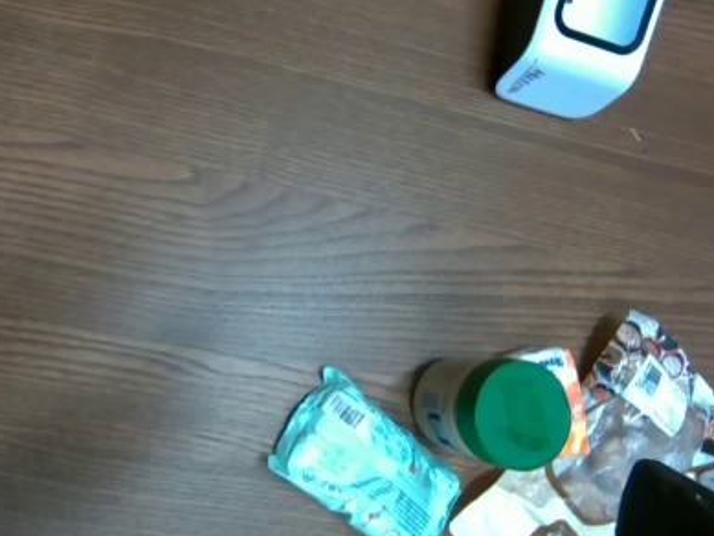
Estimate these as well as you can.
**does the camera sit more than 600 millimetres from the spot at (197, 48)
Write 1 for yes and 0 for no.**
0

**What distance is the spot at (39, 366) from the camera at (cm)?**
about 35.2 centimetres

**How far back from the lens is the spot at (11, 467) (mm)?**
about 338 millimetres

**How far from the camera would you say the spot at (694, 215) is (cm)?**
about 55.0 centimetres

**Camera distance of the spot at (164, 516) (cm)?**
about 36.6 centimetres

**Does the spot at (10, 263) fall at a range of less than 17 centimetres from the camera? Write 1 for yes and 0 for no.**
0

